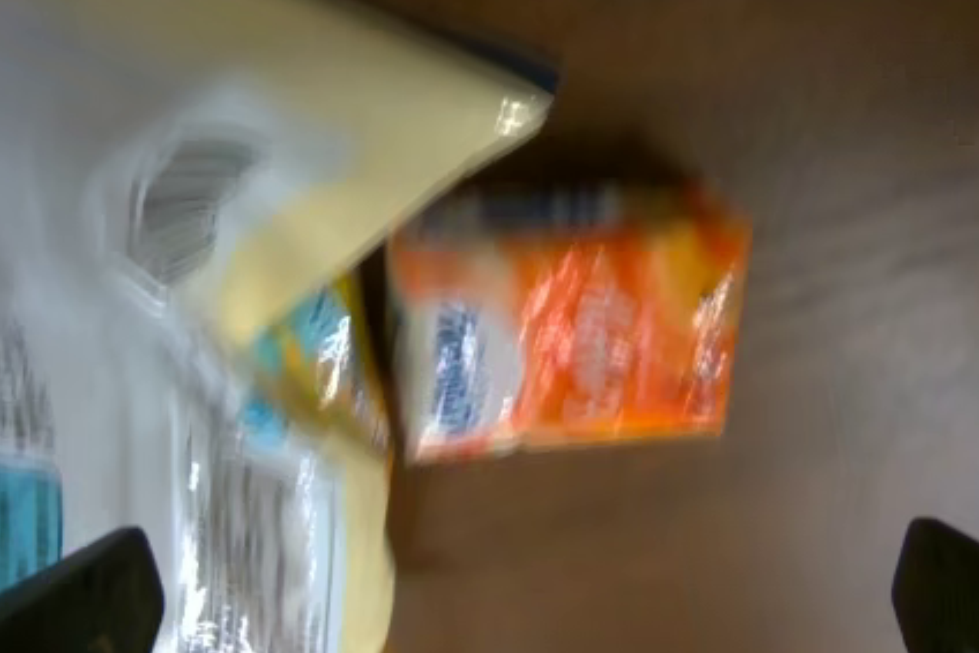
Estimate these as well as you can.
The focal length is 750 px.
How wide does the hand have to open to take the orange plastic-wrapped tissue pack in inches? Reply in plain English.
It's about 2.8 inches across.
